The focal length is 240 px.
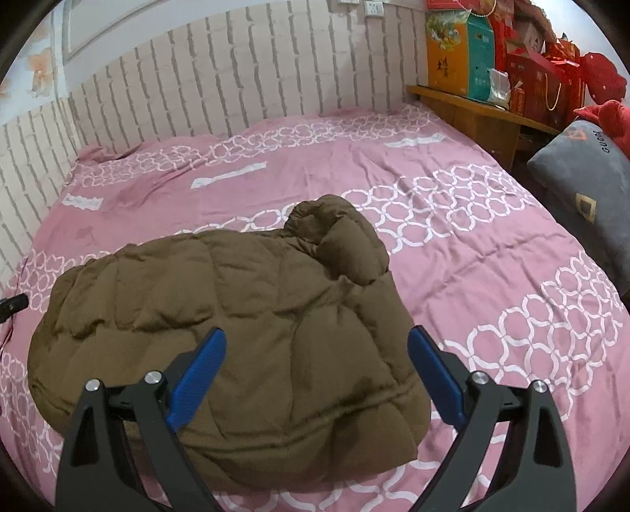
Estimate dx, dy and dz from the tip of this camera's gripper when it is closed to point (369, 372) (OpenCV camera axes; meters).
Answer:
(0.033, 0.033, 0.007)

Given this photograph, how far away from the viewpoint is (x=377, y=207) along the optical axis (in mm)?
459

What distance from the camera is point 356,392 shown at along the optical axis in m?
0.13

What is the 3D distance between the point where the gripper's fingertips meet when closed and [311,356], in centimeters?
3.2

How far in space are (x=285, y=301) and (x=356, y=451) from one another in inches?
4.88

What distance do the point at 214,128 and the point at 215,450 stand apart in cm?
110.9

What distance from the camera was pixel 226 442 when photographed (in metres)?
0.10

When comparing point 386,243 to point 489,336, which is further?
point 386,243

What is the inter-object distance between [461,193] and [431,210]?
0.12 m

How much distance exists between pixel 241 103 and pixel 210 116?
0.478ft

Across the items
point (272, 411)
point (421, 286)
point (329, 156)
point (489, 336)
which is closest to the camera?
point (272, 411)

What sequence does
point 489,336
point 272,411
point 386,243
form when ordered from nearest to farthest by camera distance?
1. point 272,411
2. point 489,336
3. point 386,243

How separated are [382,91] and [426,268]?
994 mm

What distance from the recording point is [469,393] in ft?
0.20

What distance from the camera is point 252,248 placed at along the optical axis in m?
0.23

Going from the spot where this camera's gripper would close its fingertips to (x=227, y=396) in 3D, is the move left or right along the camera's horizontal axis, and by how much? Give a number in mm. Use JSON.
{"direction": "left", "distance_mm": 54}

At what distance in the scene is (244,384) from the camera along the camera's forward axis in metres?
0.13

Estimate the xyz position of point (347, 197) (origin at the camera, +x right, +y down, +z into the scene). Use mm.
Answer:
(67, -131, 494)

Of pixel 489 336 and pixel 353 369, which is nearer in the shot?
pixel 353 369

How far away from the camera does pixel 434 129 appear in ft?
2.40

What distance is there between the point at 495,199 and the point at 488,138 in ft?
1.57

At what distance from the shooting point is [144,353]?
14.4cm

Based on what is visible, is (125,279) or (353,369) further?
(125,279)

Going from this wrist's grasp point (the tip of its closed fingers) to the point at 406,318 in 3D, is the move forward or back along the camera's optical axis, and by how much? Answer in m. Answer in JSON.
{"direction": "forward", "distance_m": 0.041}

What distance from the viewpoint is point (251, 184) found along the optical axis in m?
0.58

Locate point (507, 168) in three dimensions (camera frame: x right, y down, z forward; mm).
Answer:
(863, -409, 780)

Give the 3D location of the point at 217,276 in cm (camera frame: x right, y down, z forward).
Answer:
(-8.5, 1.4, 19.9)
